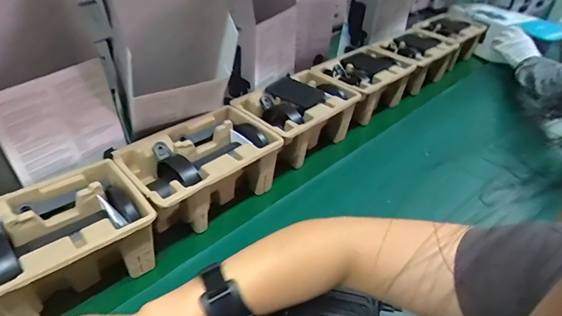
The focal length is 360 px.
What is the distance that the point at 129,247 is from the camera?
0.459 m

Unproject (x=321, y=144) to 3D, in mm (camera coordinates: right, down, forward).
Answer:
(86, -27, 765)

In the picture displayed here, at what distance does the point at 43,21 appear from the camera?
0.528m

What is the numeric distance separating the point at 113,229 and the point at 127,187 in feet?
0.236

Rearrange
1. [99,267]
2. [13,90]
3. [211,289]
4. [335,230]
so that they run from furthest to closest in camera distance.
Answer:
[99,267] → [13,90] → [335,230] → [211,289]

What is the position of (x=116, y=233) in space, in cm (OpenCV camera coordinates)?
(-19.0, 8.7, 42.2)

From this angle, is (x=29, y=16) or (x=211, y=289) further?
(x=29, y=16)

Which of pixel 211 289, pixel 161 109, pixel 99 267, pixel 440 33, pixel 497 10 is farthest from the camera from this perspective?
pixel 497 10

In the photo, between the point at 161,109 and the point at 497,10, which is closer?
the point at 161,109

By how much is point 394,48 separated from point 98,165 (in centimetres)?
75.4

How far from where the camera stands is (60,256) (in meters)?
0.392

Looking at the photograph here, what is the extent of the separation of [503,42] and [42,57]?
3.655ft

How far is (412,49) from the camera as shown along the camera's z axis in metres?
0.936

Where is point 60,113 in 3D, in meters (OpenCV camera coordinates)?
(-0.288, -0.059, 0.476)

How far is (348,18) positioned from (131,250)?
914mm

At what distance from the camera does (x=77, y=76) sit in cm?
47.3

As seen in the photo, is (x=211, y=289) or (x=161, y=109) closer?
(x=211, y=289)

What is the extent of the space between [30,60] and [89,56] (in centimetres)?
8.0

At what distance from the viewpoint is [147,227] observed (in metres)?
0.460

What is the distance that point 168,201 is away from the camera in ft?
1.533

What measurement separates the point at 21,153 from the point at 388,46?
2.744ft

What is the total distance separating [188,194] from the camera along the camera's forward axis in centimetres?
48.3

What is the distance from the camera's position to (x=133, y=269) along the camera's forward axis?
48.2cm
